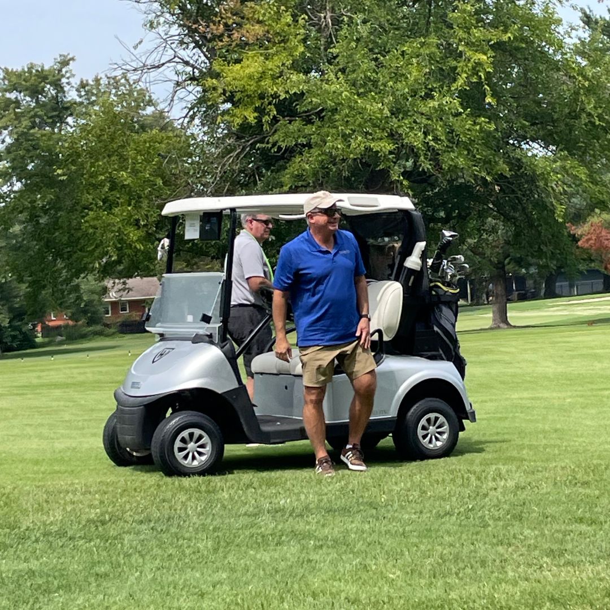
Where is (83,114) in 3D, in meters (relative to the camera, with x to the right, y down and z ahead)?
(-6.95, -5.98, 34.84)

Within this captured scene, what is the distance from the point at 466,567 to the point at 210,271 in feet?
13.6

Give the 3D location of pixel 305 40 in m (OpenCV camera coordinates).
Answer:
(0.01, -7.37, 30.94)

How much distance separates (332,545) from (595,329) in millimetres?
27534

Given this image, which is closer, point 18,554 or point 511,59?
point 18,554

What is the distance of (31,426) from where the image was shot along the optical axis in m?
12.2

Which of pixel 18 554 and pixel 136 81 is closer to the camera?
pixel 18 554

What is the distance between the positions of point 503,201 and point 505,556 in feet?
97.1

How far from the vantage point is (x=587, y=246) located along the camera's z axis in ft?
180

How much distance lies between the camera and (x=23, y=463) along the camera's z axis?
896 cm

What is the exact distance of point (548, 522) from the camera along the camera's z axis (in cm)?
562

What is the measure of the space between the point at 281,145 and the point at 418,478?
22504 mm

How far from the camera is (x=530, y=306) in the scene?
71688mm

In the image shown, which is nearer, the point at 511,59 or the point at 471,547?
the point at 471,547

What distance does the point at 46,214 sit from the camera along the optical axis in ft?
120

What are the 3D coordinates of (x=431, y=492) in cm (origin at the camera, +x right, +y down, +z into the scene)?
(75, 111, 658)

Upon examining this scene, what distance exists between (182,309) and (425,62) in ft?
69.8

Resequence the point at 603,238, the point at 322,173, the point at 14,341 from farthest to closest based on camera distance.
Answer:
the point at 14,341
the point at 603,238
the point at 322,173

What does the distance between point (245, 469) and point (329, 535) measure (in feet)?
9.63

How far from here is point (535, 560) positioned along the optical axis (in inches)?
192

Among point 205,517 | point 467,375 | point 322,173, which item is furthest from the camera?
point 322,173

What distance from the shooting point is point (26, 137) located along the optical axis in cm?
5016

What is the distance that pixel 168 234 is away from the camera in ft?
29.5
